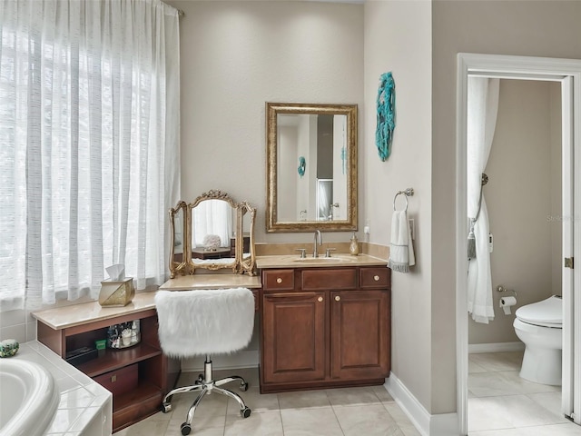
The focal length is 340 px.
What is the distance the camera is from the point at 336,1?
9.95ft

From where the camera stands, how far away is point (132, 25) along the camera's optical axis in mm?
2557

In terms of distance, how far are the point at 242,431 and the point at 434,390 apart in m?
1.14

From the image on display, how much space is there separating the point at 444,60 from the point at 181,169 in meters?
2.08

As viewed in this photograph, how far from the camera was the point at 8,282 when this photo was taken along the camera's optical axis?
79.0 inches

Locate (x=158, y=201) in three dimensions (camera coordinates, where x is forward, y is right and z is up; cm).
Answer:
(268, -103, 13)

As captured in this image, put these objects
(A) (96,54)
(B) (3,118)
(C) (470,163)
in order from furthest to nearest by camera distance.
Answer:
(C) (470,163) → (A) (96,54) → (B) (3,118)

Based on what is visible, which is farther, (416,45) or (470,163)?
(470,163)

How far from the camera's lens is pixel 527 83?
2.99m

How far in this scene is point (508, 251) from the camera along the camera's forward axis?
3.02m

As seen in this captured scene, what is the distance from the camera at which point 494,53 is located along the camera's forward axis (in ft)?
6.50

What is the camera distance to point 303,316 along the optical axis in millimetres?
2463

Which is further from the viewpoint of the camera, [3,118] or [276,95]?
[276,95]

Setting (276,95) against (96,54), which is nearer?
(96,54)

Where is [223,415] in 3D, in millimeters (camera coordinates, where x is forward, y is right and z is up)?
(2203, -429, -1269)

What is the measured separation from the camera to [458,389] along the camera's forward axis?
1.95 meters

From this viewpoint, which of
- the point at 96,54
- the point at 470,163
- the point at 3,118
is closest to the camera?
the point at 3,118

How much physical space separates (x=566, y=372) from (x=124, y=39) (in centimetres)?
375

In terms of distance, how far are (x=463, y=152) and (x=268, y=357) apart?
1.84 m

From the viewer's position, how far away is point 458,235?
1965 millimetres

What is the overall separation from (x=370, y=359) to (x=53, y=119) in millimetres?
2689

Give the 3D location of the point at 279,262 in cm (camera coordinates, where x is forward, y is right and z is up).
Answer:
(254, -8, -33)

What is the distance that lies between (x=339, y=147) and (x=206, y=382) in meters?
2.15
